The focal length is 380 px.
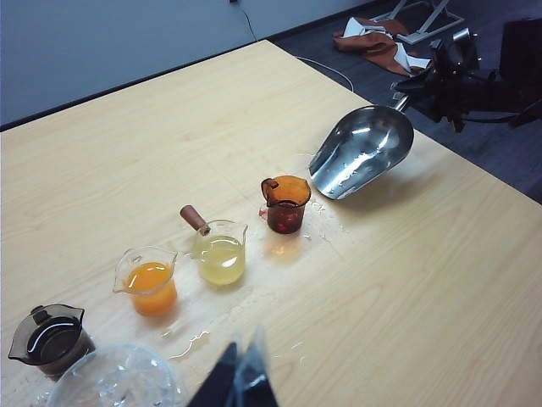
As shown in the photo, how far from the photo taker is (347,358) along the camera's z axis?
42.3 cm

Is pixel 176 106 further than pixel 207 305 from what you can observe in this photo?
Yes

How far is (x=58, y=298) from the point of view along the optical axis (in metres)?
0.45

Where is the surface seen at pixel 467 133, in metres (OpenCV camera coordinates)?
(0.972, -0.364, 1.981)

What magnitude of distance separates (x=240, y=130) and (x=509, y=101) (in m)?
0.41

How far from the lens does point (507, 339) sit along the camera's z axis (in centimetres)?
45.0

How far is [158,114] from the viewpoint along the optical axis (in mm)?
691

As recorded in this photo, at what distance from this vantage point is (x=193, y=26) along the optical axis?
2.06m

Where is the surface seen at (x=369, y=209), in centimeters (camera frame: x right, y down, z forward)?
(13.6, 0.7, 57.3)

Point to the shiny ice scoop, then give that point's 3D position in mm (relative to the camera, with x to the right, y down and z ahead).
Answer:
[363, 152], at (128, -78, 574)

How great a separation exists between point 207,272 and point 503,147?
6.281 ft

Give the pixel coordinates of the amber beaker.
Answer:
[285, 204]

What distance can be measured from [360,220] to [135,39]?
1.75 m

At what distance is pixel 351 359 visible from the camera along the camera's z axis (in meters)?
0.42

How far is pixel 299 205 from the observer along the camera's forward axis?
0.48 metres

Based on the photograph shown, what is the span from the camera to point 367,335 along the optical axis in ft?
1.45

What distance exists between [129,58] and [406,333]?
191.5 centimetres

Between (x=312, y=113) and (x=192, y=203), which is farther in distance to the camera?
(x=312, y=113)

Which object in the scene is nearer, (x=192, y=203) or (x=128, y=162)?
(x=192, y=203)
